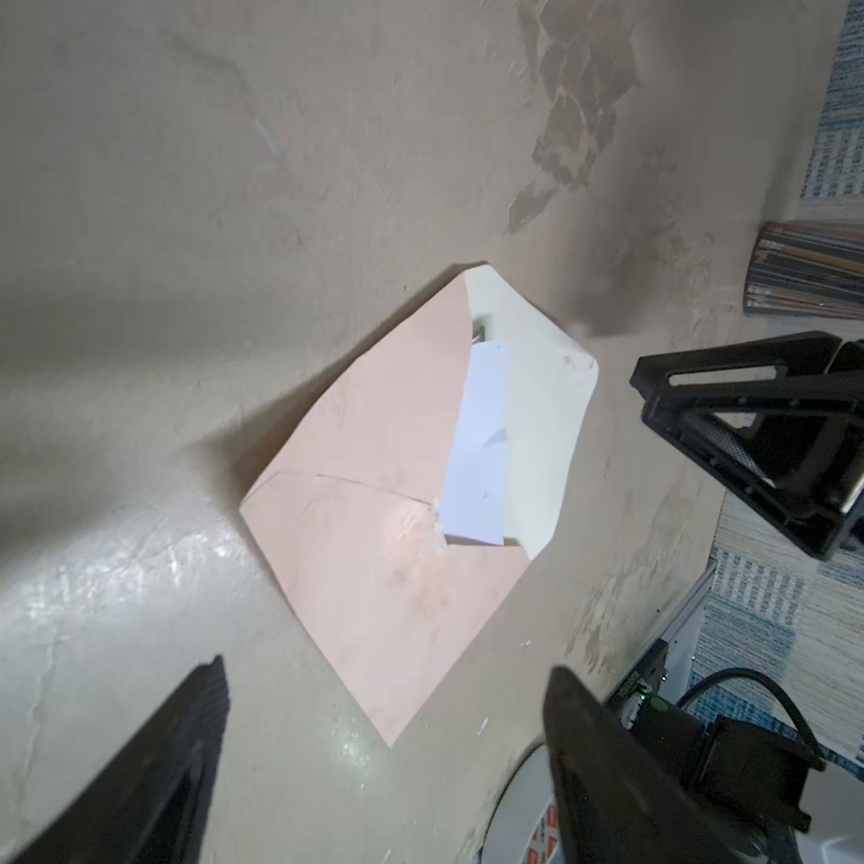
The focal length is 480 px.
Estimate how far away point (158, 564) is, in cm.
12.5
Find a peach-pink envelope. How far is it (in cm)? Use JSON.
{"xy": [378, 525], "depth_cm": 17.8}
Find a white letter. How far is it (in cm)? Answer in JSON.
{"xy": [481, 450], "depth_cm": 20.9}
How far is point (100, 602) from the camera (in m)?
0.118
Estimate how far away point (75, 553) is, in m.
0.112
